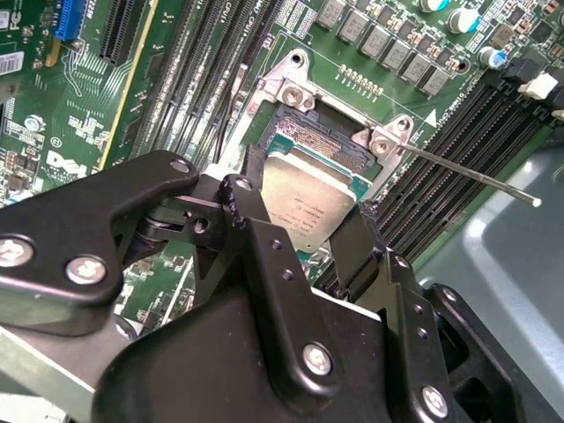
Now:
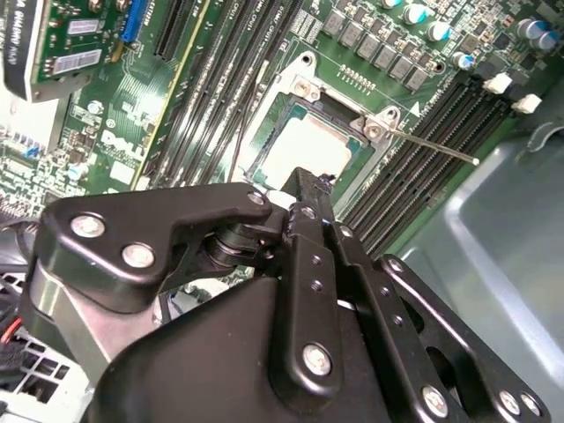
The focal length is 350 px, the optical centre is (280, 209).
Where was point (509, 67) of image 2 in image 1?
[549, 64]
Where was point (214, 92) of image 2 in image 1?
[182, 101]
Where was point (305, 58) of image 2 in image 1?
[295, 57]
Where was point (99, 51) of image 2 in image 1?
[20, 54]
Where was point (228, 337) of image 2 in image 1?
on the gripper
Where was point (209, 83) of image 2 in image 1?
[175, 90]
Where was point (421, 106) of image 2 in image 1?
[439, 114]
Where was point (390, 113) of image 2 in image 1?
[401, 123]
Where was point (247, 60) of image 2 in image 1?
[221, 61]
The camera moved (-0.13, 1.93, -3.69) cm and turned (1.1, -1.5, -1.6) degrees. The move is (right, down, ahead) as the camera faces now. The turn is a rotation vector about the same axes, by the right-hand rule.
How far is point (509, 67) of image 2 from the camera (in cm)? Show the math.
Match in image 1: (549, 64)
Lens distortion: small
Without the rotation = (549, 64) rotated by (-1.1, 1.5, 1.6) degrees = (566, 77)
Shift in x = 566 − 509 = 57 px
Pixels from centre = 566 − 280 = 286 px
Depth = (focal length × move right − pixels from centre × move ahead) ÷ shift = (350 × (-0.13) − 286 × (-3.69)) ÷ 57 = (-45.5 − (-1055.34)) ÷ 57 = 1009.84 ÷ 57 = 17.7 cm
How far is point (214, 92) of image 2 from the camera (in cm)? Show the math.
Match in image 1: (182, 101)
Lens distortion: small
Without the rotation = (182, 101) rotated by (-1.1, 1.5, 1.6) degrees = (195, 106)
Shift in x = 195 − 214 = -19 px
Pixels from centre = 195 − 280 = -85 px
Depth = (focal length × move right − pixels from centre × move ahead) ÷ shift = (350 × (-0.13) − (-85) × (-3.69)) ÷ (-19) = (-45.5 − 313.65) ÷ (-19) = -359.15 ÷ (-19) = 18.9 cm
